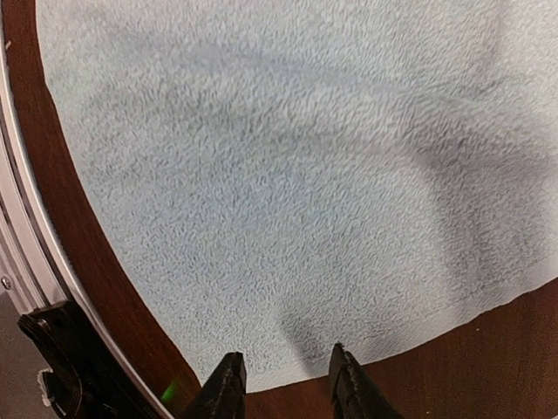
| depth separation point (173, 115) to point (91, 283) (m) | 0.027 |
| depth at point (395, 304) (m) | 0.117 |
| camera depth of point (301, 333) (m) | 0.125 |
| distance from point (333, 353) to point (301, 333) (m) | 0.019 |
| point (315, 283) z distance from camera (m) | 0.118 |
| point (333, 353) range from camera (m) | 0.125 |
